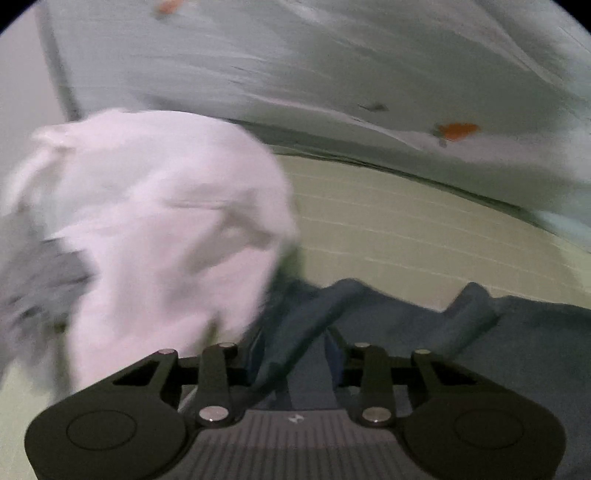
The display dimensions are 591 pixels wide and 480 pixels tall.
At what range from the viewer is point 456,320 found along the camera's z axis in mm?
222

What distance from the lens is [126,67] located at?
1.006 feet

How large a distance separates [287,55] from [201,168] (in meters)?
0.191

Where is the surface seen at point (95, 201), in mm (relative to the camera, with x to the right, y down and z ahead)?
(-271, -84, 280)

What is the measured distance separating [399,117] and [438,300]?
0.246 meters

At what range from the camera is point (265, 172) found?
1.047 feet

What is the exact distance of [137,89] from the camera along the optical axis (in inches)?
13.51

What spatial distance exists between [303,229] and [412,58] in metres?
0.260

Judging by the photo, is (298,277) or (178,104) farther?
(178,104)

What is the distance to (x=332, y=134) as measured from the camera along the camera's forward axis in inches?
14.43

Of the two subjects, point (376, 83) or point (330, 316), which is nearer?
point (330, 316)

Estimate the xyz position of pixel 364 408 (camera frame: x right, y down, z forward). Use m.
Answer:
(0.016, 0.036, 0.060)

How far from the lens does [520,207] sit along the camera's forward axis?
1.161 feet

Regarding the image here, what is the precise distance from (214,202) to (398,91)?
270mm

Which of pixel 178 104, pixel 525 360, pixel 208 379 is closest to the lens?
pixel 208 379

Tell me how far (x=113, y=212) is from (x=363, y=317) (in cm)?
28.2

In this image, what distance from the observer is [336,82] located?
0.301 meters

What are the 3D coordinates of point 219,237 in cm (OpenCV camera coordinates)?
(-7.6, -2.6, 24.8)

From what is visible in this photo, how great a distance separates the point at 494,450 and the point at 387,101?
1.238 ft

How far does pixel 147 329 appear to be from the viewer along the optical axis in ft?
0.630

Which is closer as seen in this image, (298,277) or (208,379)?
(208,379)

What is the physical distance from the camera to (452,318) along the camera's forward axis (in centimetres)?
22.7

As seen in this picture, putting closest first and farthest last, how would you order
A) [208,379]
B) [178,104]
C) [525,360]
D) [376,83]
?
1. [208,379]
2. [525,360]
3. [376,83]
4. [178,104]
